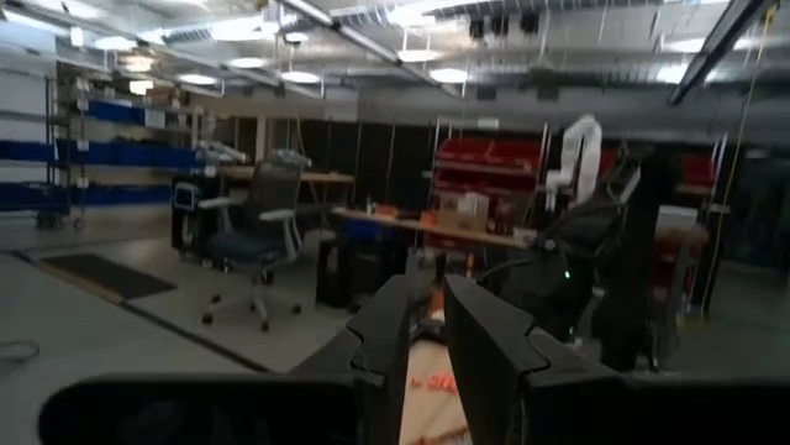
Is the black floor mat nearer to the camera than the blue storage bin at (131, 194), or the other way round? the black floor mat
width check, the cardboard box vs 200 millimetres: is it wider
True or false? true
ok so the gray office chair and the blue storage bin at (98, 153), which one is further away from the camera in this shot the blue storage bin
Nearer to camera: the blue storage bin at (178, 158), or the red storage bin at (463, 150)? the red storage bin
